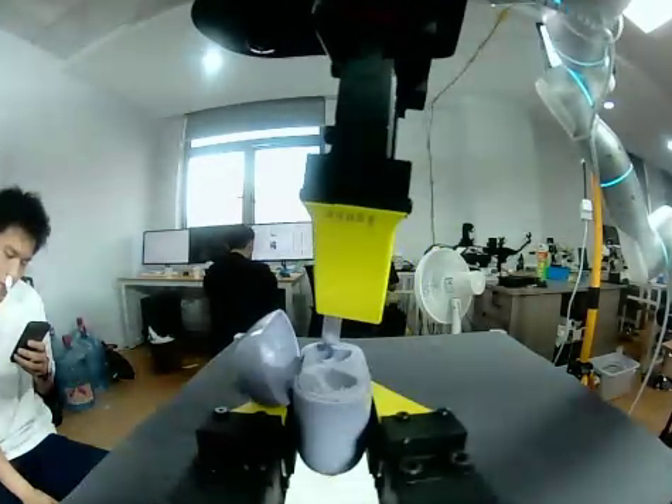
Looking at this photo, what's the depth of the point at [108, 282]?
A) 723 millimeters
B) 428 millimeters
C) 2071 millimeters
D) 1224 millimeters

C

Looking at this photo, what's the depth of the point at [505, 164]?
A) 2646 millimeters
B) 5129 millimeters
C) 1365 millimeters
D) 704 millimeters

A

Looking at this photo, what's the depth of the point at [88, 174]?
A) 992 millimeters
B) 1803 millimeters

B

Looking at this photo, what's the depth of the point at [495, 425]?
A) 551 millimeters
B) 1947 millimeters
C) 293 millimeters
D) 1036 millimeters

C

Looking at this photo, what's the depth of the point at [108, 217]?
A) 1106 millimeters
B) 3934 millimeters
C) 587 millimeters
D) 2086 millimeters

D

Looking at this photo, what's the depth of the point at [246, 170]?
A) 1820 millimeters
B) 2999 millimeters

B

